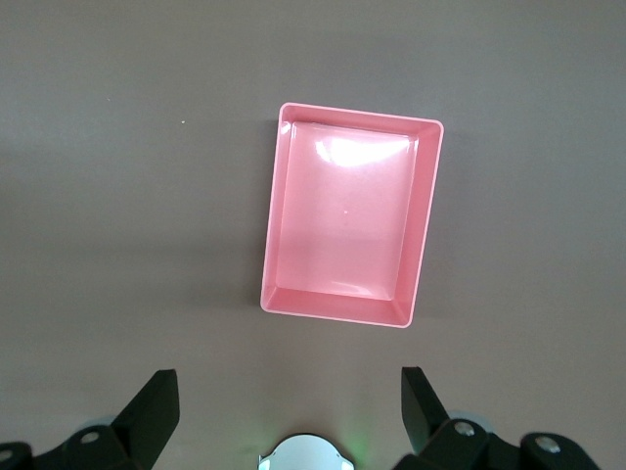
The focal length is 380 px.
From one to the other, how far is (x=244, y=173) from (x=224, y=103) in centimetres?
12.3

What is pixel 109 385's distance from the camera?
2.440 ft

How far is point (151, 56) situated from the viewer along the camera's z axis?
24.96 inches

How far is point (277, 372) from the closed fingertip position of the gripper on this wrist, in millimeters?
601

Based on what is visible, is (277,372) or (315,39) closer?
(315,39)

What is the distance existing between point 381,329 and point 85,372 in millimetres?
586

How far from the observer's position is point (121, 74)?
0.640m

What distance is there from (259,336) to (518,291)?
485 millimetres

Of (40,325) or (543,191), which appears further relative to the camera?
(40,325)

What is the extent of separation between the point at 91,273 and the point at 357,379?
1.774 ft

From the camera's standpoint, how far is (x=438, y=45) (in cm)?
61.7

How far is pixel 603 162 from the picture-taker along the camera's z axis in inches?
25.21

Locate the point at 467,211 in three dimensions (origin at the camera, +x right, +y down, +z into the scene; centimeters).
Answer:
(26.6, -4.3, 66.3)

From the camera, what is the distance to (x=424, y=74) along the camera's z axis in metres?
0.626

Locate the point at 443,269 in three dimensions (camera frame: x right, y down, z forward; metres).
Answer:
(0.231, 0.060, 0.682)

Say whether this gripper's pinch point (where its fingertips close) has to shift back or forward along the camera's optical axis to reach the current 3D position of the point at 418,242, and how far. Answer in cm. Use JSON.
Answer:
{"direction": "forward", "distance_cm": 44.0}

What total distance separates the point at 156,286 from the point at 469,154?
61.0 centimetres

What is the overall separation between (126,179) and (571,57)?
782mm

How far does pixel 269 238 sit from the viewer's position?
58.9cm

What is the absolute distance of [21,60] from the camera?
2.103ft

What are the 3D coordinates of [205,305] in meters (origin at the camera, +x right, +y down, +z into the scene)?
(-0.205, 0.128, 0.707)

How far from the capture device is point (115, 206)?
680mm

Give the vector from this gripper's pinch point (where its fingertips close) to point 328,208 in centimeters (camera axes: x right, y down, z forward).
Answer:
(3.3, -11.0, 50.7)

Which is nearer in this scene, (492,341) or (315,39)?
(315,39)

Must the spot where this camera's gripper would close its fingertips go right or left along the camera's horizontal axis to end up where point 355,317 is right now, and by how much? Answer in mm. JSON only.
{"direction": "right", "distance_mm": 76}
